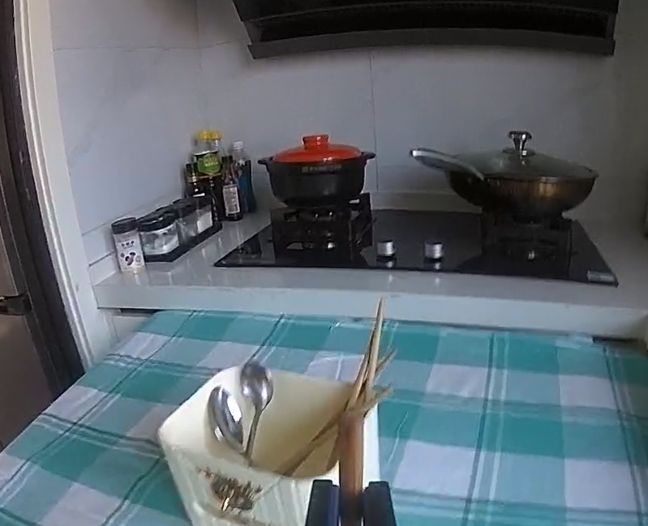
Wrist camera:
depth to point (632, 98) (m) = 1.033
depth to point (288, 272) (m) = 0.909
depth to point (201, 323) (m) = 0.855
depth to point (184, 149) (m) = 1.297
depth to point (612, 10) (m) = 0.872
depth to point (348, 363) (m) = 0.694
